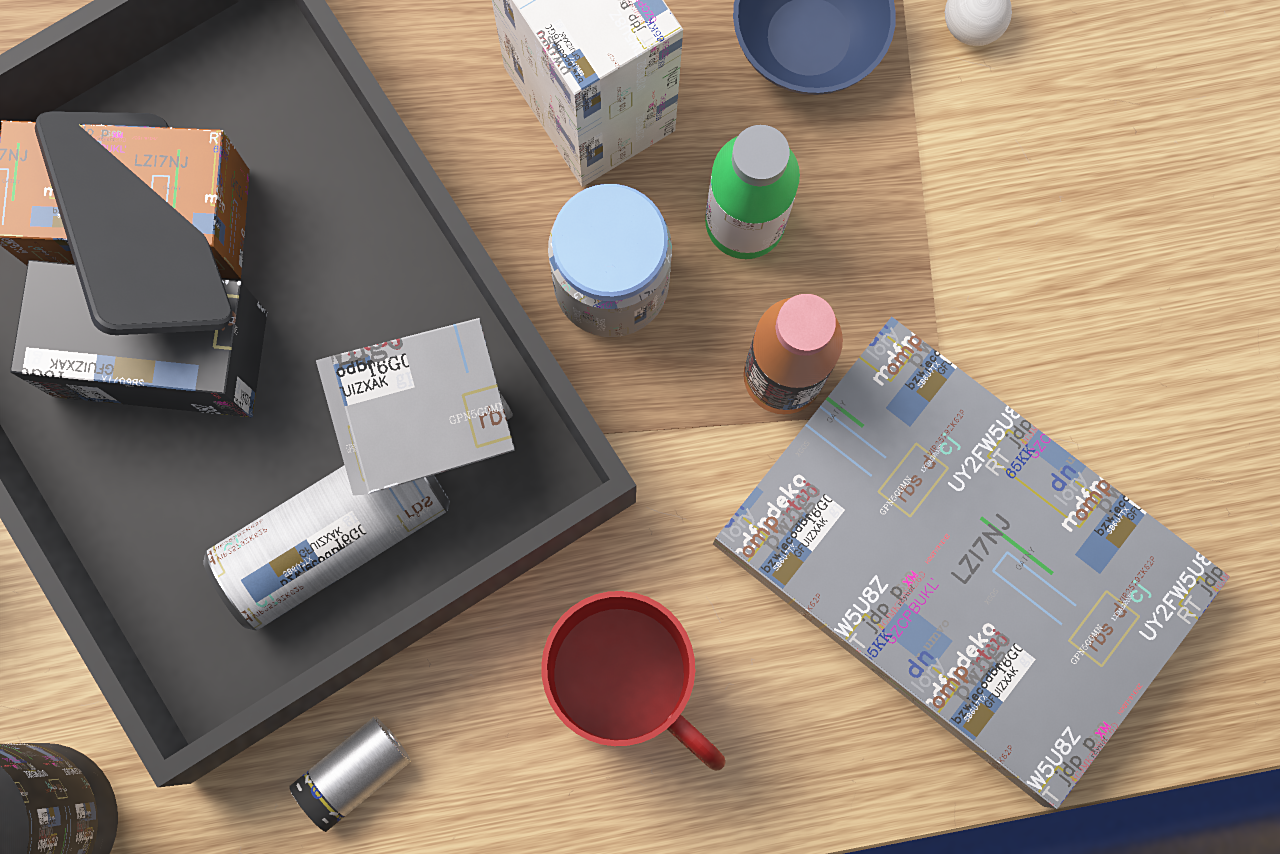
Input: What is the depth value of the battery at [349, 774]? Reply in plain English.
Output: 100.0 cm from the camera.
Input: Work out how far the book at [971, 563] is from the camera's viewpoint. Reply in plain English.
Output: It's 101.8 cm away.
Input: So how far away from us is the bowl at [814, 40] in this picture? Reply in plain English.
Output: Roughly 110.1 cm.
